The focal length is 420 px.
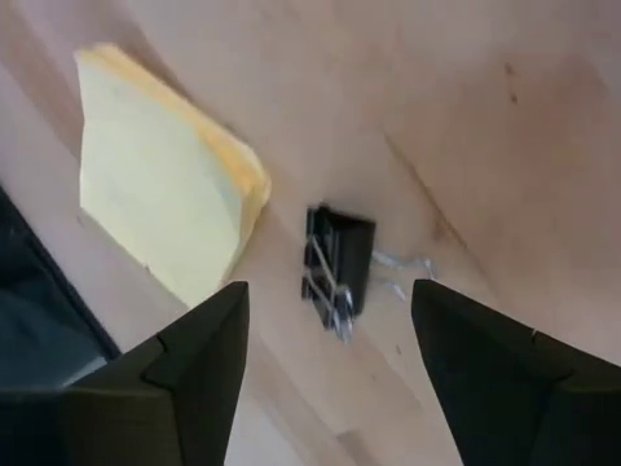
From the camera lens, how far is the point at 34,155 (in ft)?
0.647

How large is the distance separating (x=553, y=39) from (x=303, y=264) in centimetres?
9.1

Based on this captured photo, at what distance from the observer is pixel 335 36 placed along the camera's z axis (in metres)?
0.110

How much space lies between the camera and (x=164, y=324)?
195mm

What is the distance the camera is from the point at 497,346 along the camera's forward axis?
0.235ft

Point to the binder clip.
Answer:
(337, 267)

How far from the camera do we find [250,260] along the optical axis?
0.153 m

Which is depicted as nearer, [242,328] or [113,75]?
[242,328]

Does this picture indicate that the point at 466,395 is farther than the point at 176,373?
Yes

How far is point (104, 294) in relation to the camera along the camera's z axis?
21.1 centimetres

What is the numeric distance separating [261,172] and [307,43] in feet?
0.134

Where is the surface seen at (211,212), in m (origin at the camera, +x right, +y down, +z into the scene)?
(-0.033, -0.007, 0.140)

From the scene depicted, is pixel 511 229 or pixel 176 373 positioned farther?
pixel 511 229

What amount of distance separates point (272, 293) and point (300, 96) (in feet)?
0.231

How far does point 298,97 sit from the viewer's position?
0.399 ft

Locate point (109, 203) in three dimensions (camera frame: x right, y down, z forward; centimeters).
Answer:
(-8.1, -1.2, 16.7)

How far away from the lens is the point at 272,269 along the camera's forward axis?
150mm

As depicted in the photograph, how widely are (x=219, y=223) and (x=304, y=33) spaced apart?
0.211 feet
